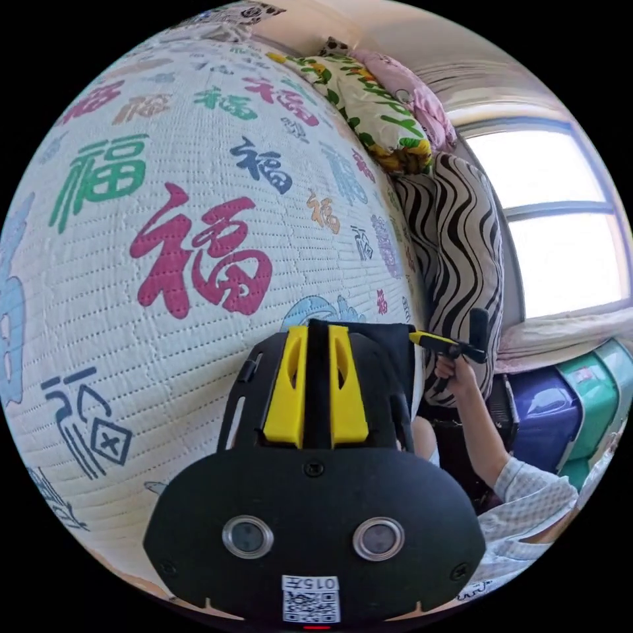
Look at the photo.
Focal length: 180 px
**Question:** Along the viewing direction, how far away is the surface at (x=210, y=229)? [inches] Round it. Just the number.
**Answer:** 5

**Question:** depth from camera for the surface at (x=339, y=207)
[inches] Round it. Just the number.
**Answer:** 11

**Question:** I want to know how far the surface at (x=275, y=311) is from the camera. [inches] Round it. Just the number.
**Answer:** 7

**Question:** what depth is the surface at (x=173, y=316) at
[inches] Round it. Just the number.
**Answer:** 4

**Question:** Tell me the distance between the surface at (x=173, y=316) and the surface at (x=339, y=207). [inches] Round it. Just the number.
**Answer:** 12

**Question:** Distance of the surface at (x=219, y=304) relative to the surface at (x=271, y=290)? [inches] Round it. Just the number.
**Answer:** 2

